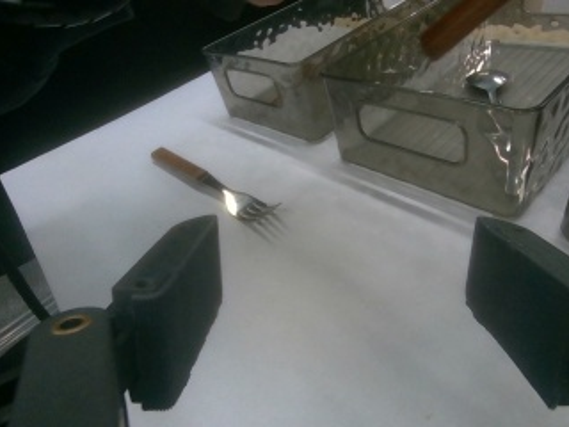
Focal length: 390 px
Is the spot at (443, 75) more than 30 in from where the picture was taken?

No

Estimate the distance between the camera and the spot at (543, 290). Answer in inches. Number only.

2.8

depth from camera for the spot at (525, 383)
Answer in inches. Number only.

6.4

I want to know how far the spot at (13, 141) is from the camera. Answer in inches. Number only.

43.9

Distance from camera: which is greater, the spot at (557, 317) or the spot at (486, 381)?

spot at (486, 381)

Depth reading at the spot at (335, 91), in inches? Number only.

11.0

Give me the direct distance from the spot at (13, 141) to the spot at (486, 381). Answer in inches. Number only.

51.1

